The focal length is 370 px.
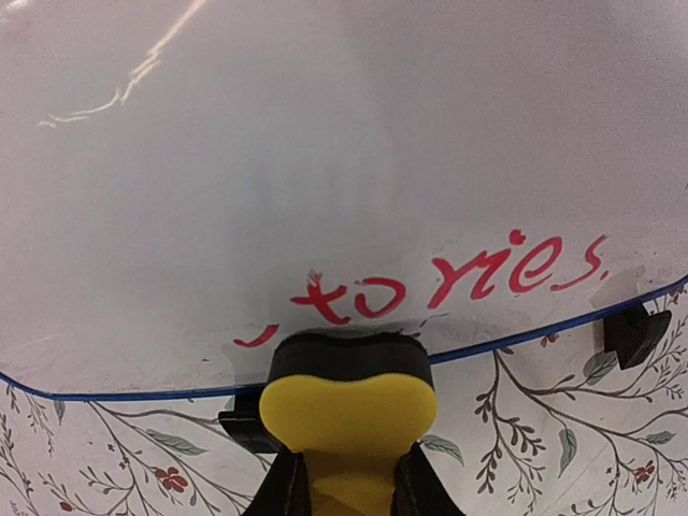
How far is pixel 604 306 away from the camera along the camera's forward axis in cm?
10.7

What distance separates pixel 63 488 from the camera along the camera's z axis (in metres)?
0.133

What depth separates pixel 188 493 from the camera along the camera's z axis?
13.3 centimetres

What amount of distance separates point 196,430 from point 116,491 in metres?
0.070

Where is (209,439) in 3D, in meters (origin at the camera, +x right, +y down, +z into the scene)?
(-0.057, 0.076, 0.133)

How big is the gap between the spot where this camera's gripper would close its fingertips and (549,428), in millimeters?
101

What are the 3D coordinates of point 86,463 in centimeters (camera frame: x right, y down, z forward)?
(-13.2, 10.5, 13.3)

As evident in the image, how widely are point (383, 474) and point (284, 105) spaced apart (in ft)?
0.270

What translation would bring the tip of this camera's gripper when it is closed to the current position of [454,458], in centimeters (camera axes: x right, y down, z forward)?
(4.4, 3.2, 4.0)

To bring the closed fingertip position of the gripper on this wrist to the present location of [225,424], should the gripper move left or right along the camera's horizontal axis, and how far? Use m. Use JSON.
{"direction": "left", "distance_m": 0.040}

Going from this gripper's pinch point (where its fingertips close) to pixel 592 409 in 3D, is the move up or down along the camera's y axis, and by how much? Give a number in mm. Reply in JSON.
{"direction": "down", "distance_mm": 19}

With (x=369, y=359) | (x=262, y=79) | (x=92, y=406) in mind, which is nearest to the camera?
(x=262, y=79)

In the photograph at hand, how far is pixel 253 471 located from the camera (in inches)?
5.25

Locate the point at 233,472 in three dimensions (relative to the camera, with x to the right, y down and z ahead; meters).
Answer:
(-0.048, 0.092, 0.133)

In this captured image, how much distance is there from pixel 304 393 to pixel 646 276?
11.8 cm

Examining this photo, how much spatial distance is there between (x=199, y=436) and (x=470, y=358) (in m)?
0.116

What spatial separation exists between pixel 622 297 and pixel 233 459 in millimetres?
165

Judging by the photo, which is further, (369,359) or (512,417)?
(512,417)

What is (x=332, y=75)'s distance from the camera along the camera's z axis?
55 mm

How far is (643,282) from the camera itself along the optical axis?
10.0 centimetres

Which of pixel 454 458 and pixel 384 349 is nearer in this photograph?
pixel 384 349

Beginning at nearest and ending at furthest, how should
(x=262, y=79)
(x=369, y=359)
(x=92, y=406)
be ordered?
(x=262, y=79) < (x=369, y=359) < (x=92, y=406)

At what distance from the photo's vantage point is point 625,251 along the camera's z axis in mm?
85

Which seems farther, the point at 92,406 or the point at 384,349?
the point at 92,406

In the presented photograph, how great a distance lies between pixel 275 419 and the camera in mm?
73

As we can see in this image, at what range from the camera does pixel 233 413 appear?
4.14 inches

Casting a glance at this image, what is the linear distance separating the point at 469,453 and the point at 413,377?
9.5 cm
